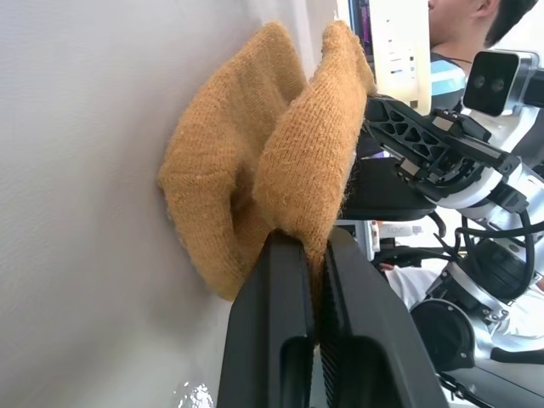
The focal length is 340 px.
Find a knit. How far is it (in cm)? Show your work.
Location: (219, 176)
Edge pixels: (177, 127), (346, 180)
Span in the image = √((346 - 177)² + (180 - 127)²) = 177 px
Actual span ≈ 4.8 cm
Distance from the camera = focal length × actual span / span in the image = 340 × 4.8 / 177 = 9.2 cm
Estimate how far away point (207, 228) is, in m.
0.092
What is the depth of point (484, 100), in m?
0.227
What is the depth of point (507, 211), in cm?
23.9
